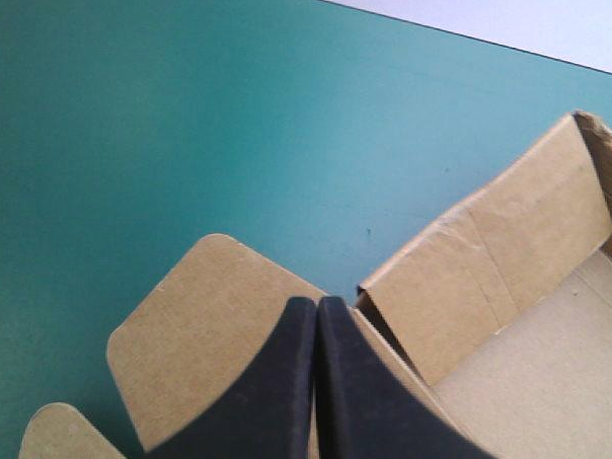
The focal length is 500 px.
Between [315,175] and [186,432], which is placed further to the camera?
[315,175]

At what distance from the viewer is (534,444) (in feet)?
1.161

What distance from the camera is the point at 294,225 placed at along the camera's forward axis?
1.374 feet

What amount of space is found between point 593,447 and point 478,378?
0.277ft

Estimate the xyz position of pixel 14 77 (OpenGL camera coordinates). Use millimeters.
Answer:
(-283, 148, -486)

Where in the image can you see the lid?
[201, 327]

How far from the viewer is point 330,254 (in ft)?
1.342

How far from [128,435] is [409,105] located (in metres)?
0.348

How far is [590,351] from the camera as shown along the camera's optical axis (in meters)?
0.370

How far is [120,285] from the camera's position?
41.3 centimetres

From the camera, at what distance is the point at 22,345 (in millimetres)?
402

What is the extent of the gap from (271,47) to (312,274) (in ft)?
0.747

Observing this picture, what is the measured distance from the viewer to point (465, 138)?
43.2cm

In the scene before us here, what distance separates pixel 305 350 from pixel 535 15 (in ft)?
1.602

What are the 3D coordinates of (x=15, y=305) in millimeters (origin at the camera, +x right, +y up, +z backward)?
(-234, -61, -413)

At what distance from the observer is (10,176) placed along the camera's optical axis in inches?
17.73

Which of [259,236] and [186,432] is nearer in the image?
[186,432]
